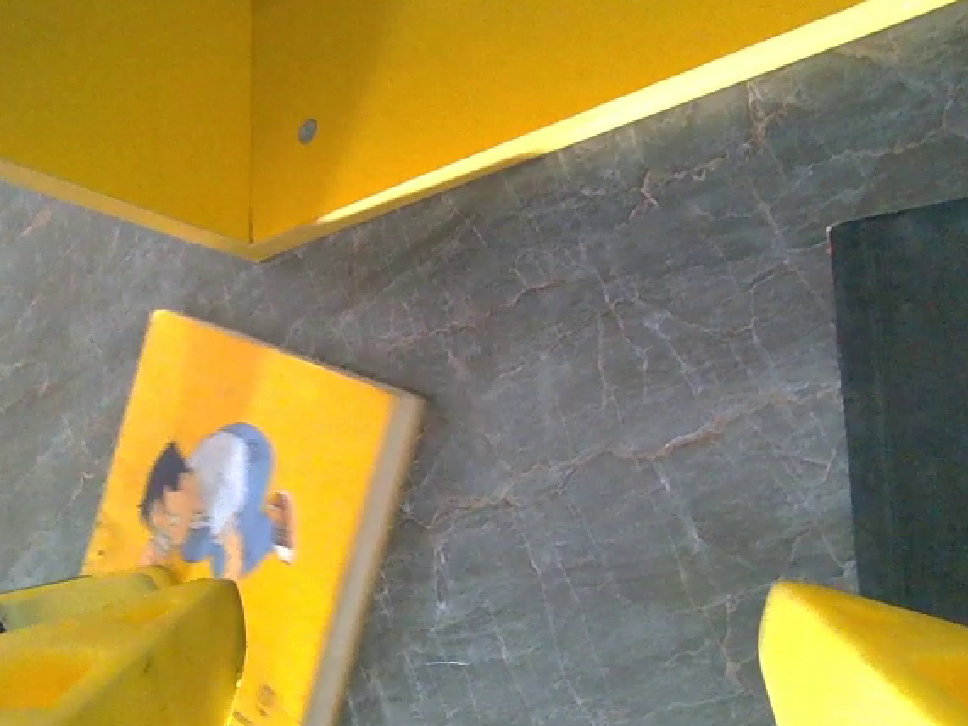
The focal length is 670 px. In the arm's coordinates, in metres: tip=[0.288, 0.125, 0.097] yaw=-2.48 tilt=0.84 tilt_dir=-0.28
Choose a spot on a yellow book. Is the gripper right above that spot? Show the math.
Yellow book: at (263, 458)
Where the gripper would land: (689, 563)
Error right in the image ≈ -0.140 m
Error up in the image ≈ 0.029 m
Image right, in the arm's axes = (cos(yaw), sin(yaw)) = (cos(-2.48), sin(-2.48)) = (-0.789, -0.614)
Image up, in the arm's axes = (-sin(yaw), cos(yaw)) = (0.614, -0.789)
Move = error right × image right + error up × image up = -0.140 × (-0.789, -0.614) + 0.029 × (0.614, -0.789) = (0.128, 0.063) m
Goal = tip + move = (0.288, 0.125) + (0.128, 0.063) = (0.416, 0.188) m
Distance to move = √(0.128² + 0.063²) = 0.143 m
Lined up (within 0.02 m)? 0.143 ≥ 0.02, so no
